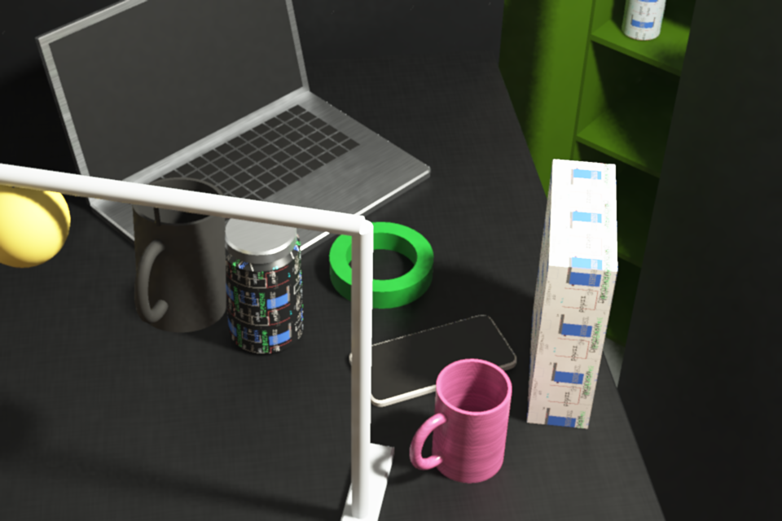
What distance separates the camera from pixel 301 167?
4.912 ft

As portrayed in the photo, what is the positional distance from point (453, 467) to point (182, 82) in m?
0.58

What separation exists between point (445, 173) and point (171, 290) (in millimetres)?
591

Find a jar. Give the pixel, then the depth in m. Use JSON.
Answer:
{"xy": [263, 285], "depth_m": 1.224}

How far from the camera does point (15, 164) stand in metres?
1.51

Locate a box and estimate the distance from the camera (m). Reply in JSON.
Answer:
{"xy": [573, 293], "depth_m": 1.115}

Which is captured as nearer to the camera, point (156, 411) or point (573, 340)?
point (573, 340)

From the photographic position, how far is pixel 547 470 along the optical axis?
119.1cm

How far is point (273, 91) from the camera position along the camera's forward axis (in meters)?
1.57

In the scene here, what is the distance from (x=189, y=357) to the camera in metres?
1.29

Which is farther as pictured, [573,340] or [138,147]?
[138,147]

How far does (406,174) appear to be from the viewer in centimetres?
149.3

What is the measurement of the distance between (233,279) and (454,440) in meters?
0.27

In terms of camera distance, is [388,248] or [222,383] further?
[388,248]

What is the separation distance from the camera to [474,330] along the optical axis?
1312 mm

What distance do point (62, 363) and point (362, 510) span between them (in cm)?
35.7

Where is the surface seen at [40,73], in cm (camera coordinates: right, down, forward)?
(-44.4, -23.7, 163.9)

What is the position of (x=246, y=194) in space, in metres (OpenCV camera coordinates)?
(-0.163, -0.074, 1.458)

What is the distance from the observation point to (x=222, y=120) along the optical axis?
153.4cm
